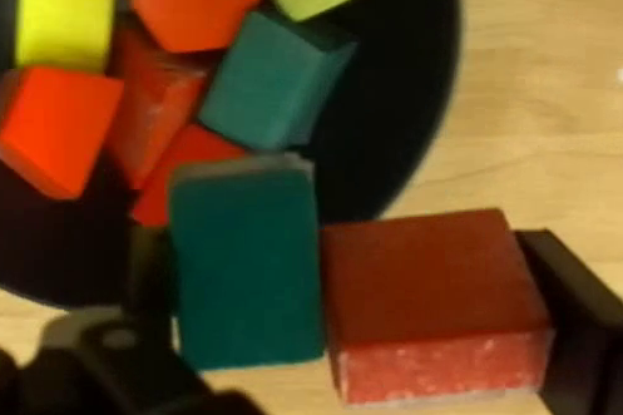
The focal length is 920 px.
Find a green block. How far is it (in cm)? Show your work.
Location: (242, 210)
Edge pixels: (238, 160), (256, 365)
Size in the image = sqrt((256 - 238)^2 + (365 - 160)^2) = 206 px
Actual size ≈ 3.5 cm
Depth = focal length * actual size / size in the image = 920 * 3.5 / 206 = 15.6 cm
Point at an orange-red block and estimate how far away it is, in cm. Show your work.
Location: (53, 103)
Edge pixels: (22, 177), (66, 71)
Size in the image = sqrt((66 - 22)^2 + (177 - 71)^2) = 115 px
Actual size ≈ 3.7 cm
Depth = focal length * actual size / size in the image = 920 * 3.7 / 115 = 29.6 cm
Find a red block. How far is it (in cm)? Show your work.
Location: (438, 316)
Edge pixels: (326, 317), (539, 296)
Size in the image = sqrt((539 - 326)^2 + (317 - 296)^2) = 214 px
Actual size ≈ 3.4 cm
Depth = focal length * actual size / size in the image = 920 * 3.4 / 214 = 14.6 cm
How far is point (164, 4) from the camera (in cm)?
27.8
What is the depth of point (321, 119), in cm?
30.7
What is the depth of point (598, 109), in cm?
34.7
